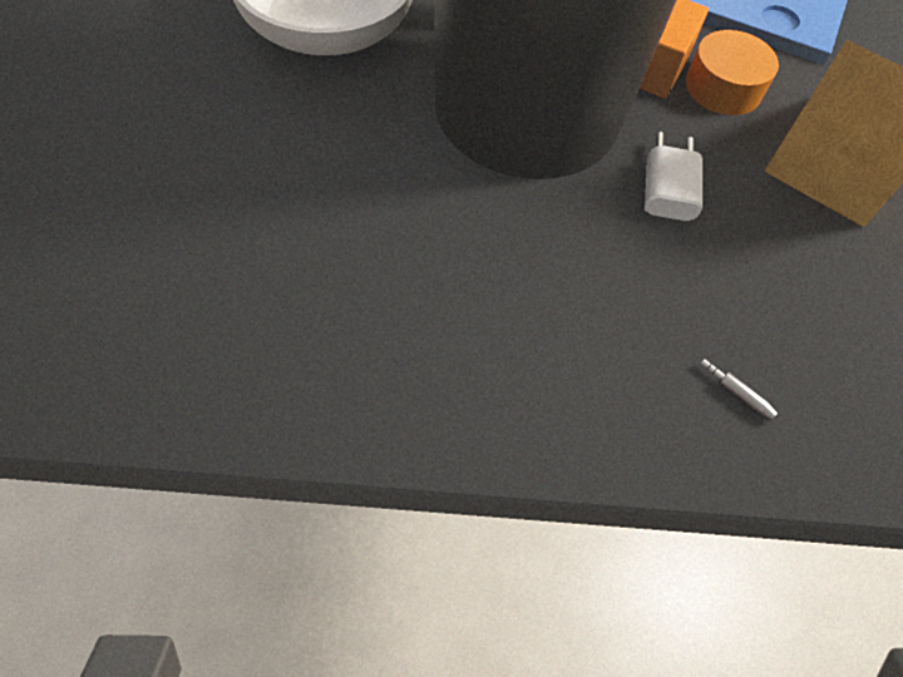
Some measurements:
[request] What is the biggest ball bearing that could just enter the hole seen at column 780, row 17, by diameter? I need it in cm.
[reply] 2.8 cm.
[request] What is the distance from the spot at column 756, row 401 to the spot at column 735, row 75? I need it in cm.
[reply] 22.3 cm.
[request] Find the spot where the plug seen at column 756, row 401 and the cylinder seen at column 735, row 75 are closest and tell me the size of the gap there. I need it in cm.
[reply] 19.4 cm.
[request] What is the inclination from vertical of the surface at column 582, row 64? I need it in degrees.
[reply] 3 degrees.
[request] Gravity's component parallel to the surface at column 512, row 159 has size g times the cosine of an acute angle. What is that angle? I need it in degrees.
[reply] 3 degrees.
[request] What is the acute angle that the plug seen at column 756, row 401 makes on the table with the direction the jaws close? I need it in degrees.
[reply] 43 degrees.
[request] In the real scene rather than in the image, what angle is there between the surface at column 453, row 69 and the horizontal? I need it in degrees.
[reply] 87 degrees.
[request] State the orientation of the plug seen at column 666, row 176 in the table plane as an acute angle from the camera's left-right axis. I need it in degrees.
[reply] 80 degrees.
